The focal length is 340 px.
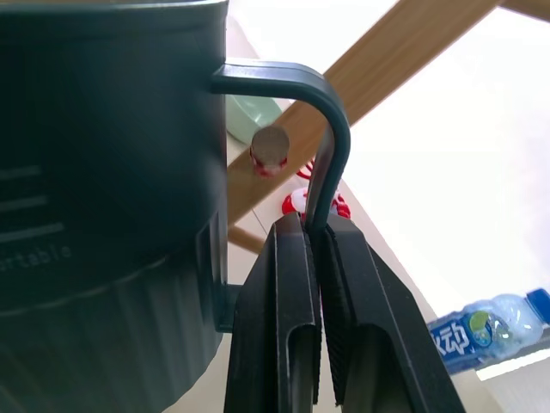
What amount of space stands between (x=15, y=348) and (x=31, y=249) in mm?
28

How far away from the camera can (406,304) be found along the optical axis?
6.4cm

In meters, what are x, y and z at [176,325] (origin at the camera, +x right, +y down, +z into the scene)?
(-0.025, 0.032, 0.090)

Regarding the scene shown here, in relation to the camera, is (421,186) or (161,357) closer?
(161,357)

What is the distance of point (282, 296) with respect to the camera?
0.205ft

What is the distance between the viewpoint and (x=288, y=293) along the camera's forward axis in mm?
63

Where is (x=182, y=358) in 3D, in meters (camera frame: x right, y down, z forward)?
(-0.026, 0.044, 0.098)

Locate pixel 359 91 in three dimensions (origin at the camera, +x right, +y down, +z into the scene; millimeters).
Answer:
(30, -39, 116)

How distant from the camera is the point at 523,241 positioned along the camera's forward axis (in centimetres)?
54.7

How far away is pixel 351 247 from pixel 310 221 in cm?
1.3

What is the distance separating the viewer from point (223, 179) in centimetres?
8.8

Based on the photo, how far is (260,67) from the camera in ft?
0.227

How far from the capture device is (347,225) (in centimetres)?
8.2

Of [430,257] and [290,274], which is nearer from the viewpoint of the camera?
[290,274]

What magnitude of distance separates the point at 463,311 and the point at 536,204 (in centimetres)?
28.1

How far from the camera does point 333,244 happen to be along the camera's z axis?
0.248 ft

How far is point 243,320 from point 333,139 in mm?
40

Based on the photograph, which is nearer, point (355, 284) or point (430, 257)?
point (355, 284)

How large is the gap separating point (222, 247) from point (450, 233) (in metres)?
0.607

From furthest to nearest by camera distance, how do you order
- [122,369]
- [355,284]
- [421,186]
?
1. [421,186]
2. [122,369]
3. [355,284]

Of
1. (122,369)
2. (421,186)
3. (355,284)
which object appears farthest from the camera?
(421,186)

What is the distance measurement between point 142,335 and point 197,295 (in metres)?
0.017

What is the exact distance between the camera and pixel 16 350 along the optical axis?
0.074 m
